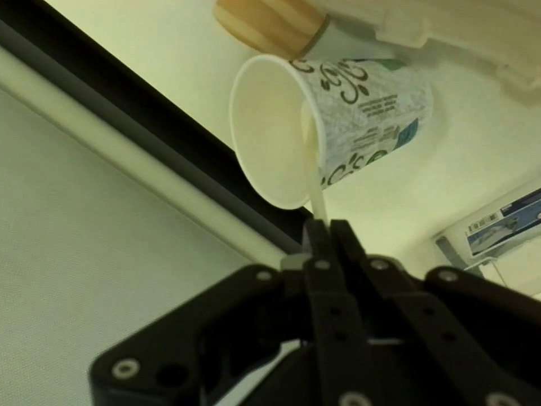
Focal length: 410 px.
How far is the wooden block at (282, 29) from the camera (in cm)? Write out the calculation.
Actual span ≈ 6.6 cm
Edge pixels: (225, 29), (320, 29)
Span in pixels = 320 − 225 = 95 px
Distance from the camera = focal length × actual span ÷ span in pixels = 410 × 6.6 ÷ 95 = 28.5 cm
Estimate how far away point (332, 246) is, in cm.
14.3
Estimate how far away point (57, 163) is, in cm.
32.9
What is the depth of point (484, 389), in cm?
7.2
